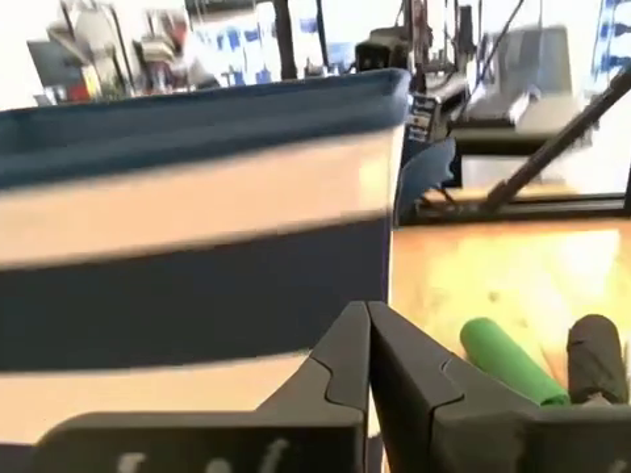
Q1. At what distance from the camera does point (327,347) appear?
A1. Approx. 79 mm

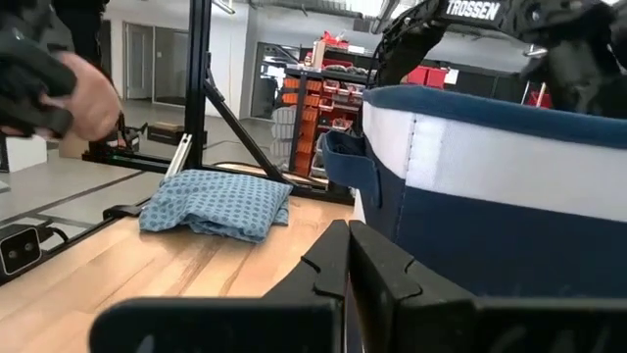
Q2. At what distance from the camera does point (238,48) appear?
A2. Approx. 4536 mm

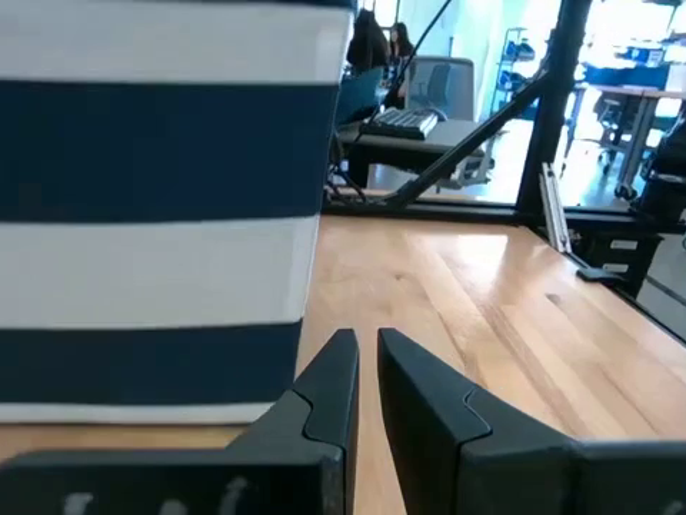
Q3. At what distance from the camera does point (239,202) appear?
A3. Approx. 214 mm

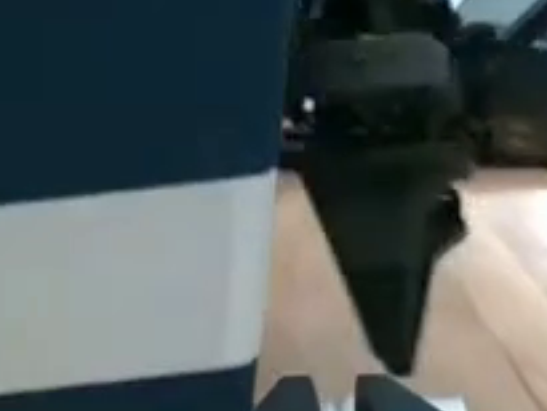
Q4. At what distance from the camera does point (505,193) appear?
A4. Approx. 694 mm

